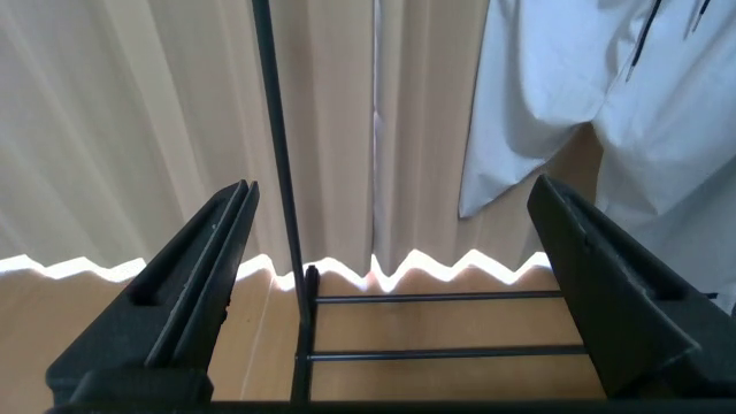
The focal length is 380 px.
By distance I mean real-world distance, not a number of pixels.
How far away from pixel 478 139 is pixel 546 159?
13.7cm

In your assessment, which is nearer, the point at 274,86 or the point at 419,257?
the point at 274,86

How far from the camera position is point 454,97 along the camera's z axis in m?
0.771

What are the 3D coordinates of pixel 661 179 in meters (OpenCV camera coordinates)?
(0.421, -0.033, 0.536)

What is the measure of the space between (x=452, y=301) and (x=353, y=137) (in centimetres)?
50.9

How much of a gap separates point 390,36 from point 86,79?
61.1 cm

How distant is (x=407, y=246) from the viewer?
1.050 meters

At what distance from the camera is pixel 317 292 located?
1.035 meters

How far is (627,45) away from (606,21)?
6.5cm

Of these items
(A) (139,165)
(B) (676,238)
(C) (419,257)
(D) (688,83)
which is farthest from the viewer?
(C) (419,257)

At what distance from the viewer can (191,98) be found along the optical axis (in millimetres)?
757

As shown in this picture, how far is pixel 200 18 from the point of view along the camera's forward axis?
68.6cm

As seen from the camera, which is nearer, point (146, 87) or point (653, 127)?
point (653, 127)

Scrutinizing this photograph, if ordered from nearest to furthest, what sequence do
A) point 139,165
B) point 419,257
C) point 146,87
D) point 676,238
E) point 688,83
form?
1. point 688,83
2. point 676,238
3. point 146,87
4. point 139,165
5. point 419,257

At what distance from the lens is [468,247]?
1038 millimetres

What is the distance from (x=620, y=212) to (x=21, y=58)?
3.708ft

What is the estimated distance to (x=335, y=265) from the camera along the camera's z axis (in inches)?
42.82

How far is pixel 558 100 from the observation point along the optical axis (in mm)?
612

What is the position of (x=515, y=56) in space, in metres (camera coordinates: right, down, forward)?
(0.254, -0.249, 0.642)

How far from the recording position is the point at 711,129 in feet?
1.568

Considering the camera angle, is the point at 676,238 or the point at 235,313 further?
the point at 235,313

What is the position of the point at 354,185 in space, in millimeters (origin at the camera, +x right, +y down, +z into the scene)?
(-26, -42, 885)

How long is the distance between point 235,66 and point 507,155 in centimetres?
57.1
